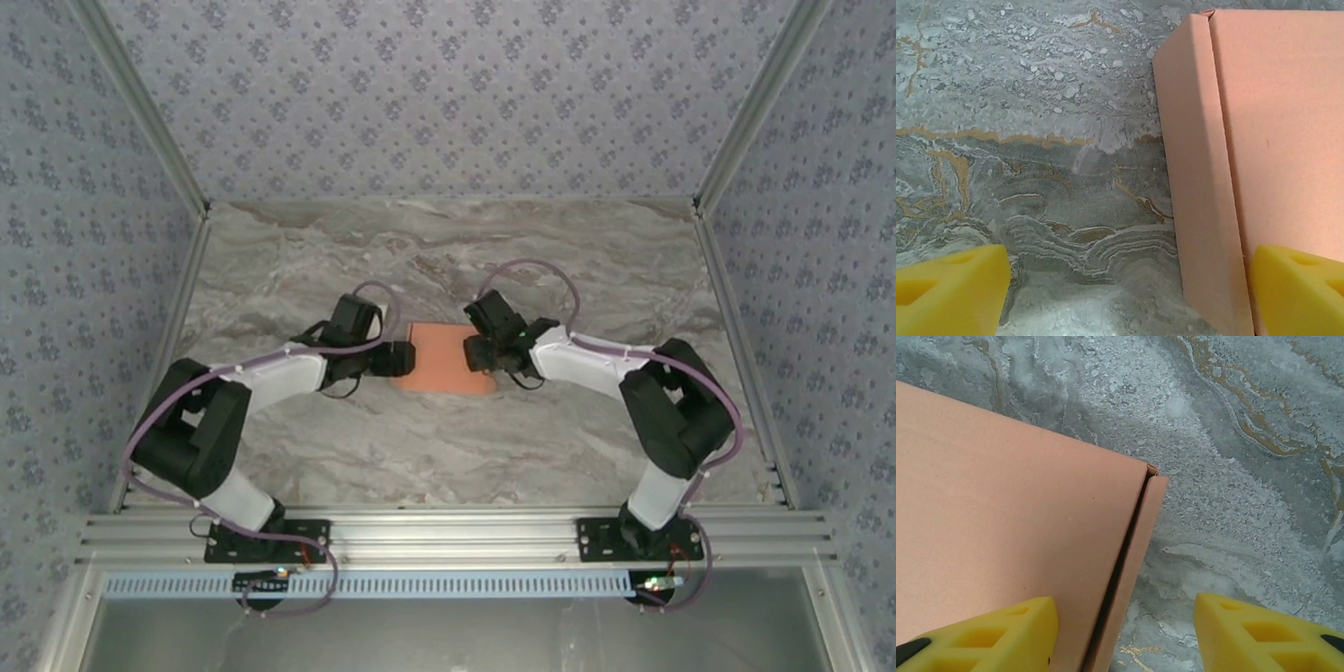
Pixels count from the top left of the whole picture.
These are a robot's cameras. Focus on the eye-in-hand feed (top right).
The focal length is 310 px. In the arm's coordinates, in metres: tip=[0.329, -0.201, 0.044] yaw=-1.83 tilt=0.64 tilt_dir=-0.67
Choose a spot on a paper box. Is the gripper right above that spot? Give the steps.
Paper box: at (1291, 111)
Where the gripper would land: (1109, 244)
Offset right in the image ≈ 0.051 m
Offset up in the image ≈ 0.047 m
Image right, in the arm's axes = (cos(yaw), sin(yaw)) = (cos(-1.83), sin(-1.83)) = (-0.256, -0.967)
Image up, in the arm's axes = (-sin(yaw), cos(yaw)) = (0.967, -0.256)
Move = offset right · image right + offset up · image up = 0.051 · (-0.256, -0.967) + 0.047 · (0.967, -0.256) = (0.032, -0.061) m
New position = tip + move = (0.329, -0.201) + (0.032, -0.061) = (0.361, -0.262) m
Distance to move = √(0.032² + (-0.061)²) = 0.069 m
Lined up (within 0.02 m)? 0.069 ≥ 0.02, so no
